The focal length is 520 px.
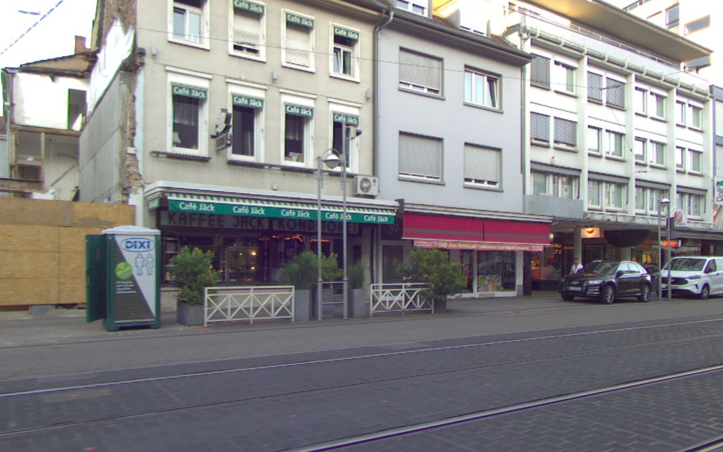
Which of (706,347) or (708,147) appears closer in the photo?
(706,347)

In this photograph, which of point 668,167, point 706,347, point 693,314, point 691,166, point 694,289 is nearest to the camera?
point 706,347

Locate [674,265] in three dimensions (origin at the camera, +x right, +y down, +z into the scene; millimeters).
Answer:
(14957, 1851, 25861)

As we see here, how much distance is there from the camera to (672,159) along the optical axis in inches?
1355

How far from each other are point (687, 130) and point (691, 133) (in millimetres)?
633

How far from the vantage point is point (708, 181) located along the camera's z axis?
36.2 m

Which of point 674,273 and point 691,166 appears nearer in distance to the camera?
point 674,273

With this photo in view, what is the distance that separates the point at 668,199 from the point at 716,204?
39.0ft

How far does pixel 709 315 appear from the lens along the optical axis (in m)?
13.8

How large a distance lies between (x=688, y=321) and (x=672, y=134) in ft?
86.5

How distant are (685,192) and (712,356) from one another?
33022 mm

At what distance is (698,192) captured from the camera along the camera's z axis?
36167 mm

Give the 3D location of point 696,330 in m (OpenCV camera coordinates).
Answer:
(6.82, 2.03, 11.01)

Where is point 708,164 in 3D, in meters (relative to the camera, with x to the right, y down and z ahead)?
(22.85, -3.70, 36.25)

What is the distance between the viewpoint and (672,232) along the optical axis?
3233 centimetres

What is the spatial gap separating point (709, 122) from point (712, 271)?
47.0 ft

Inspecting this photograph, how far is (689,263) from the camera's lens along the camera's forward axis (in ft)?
84.4

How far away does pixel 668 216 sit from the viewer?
3061 centimetres

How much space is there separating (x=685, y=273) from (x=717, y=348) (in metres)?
19.0

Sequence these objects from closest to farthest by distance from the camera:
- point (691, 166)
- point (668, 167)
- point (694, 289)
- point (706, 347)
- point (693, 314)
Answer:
point (706, 347) → point (693, 314) → point (694, 289) → point (668, 167) → point (691, 166)

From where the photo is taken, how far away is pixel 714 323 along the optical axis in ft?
39.5

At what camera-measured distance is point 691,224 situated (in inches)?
1247
